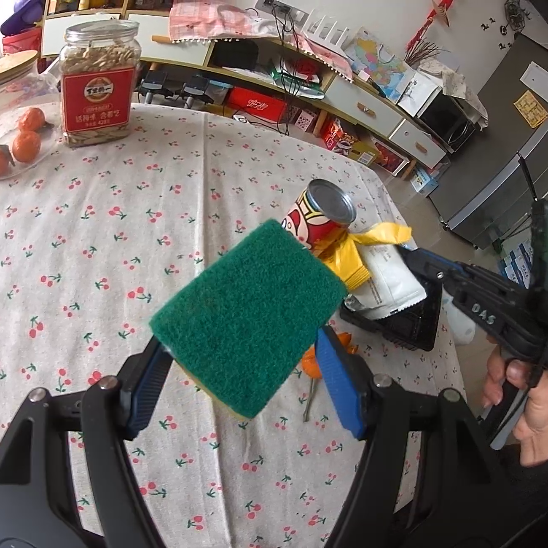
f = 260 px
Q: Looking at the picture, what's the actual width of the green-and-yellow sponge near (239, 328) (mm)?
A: approx. 54 mm
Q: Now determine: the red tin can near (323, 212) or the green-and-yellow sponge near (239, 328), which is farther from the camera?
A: the red tin can
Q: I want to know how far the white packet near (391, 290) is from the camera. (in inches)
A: approx. 8.3 in
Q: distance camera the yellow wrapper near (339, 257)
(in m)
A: approx. 0.229 m
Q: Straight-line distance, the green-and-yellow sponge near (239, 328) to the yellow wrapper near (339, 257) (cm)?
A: approx. 16.1 cm
